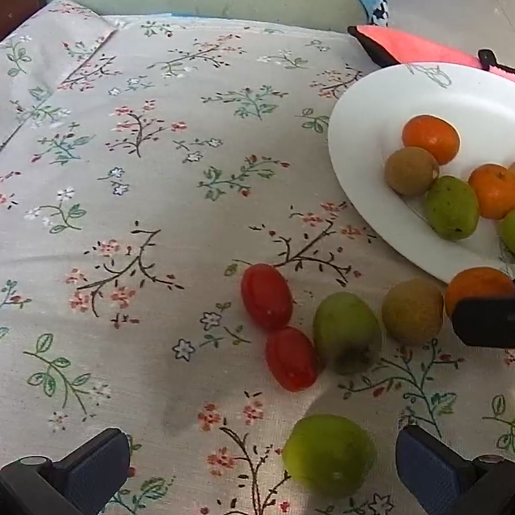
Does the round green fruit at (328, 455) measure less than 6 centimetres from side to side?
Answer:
yes
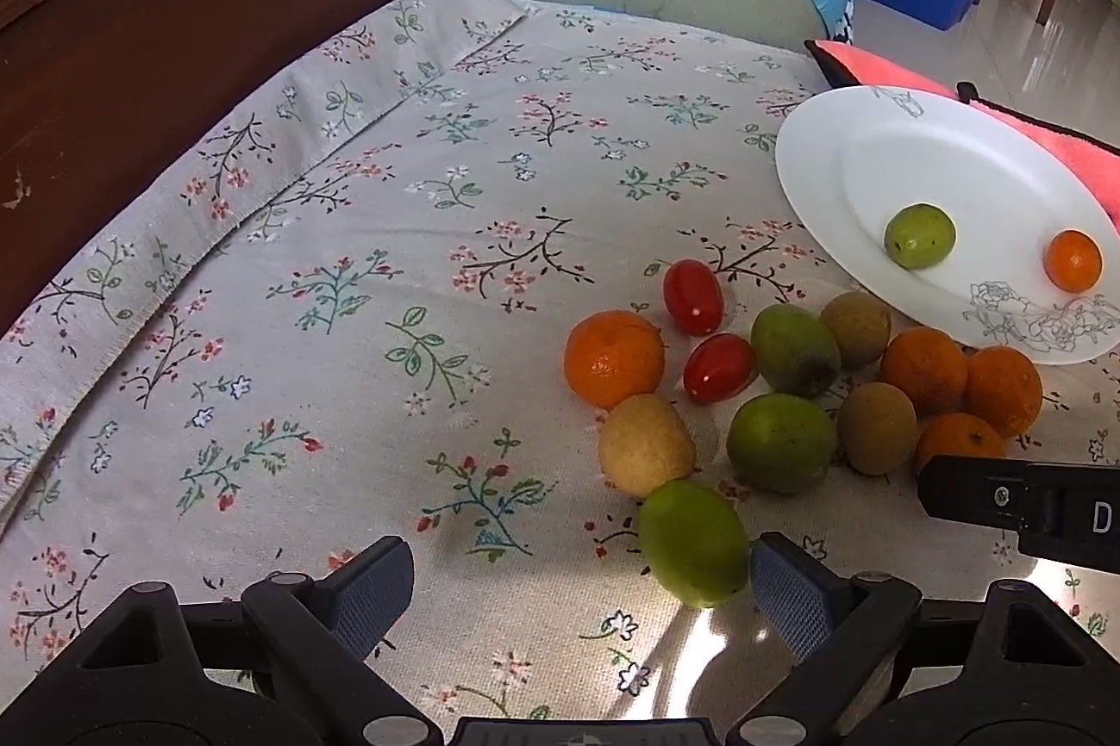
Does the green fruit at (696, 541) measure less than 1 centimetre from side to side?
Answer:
no
